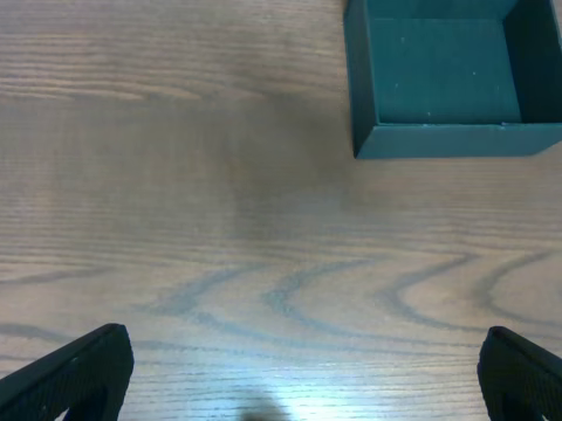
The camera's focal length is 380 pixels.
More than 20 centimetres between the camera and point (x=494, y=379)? Nope
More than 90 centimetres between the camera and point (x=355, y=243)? Nope
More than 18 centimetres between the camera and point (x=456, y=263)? Yep
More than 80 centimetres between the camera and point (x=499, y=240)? Nope
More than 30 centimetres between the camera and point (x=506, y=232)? Yep
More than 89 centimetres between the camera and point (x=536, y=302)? Nope
